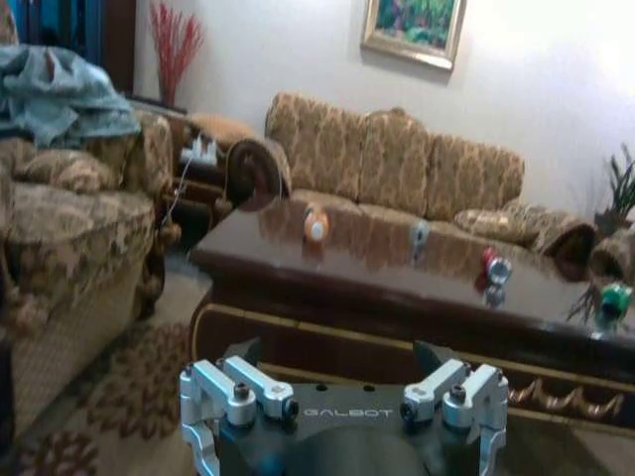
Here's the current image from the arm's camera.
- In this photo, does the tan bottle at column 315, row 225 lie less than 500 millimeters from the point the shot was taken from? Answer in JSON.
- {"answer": false}
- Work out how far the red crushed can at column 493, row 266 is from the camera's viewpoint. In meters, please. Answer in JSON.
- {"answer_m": 0.915}
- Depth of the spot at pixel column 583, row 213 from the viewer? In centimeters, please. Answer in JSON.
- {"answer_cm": 290.2}
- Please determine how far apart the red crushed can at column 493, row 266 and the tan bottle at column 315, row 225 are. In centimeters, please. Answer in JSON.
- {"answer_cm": 52.0}
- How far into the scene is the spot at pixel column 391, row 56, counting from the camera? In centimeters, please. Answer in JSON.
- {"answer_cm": 267.3}
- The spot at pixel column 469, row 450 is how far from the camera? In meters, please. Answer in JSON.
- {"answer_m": 0.109}
